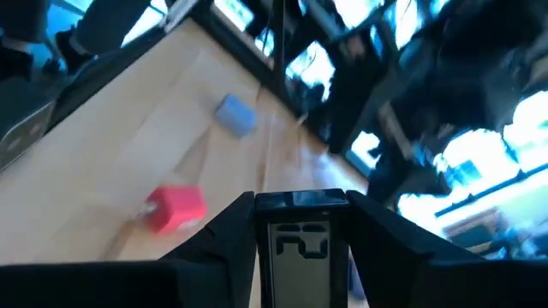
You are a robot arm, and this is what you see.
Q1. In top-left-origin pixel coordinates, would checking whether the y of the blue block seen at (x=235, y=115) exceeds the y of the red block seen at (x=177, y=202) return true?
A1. no

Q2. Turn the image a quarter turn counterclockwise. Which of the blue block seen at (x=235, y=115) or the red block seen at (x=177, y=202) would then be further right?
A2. the red block

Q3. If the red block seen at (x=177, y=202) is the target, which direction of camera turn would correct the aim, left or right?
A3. left

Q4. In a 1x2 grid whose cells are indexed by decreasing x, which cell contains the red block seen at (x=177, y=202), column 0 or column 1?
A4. column 1

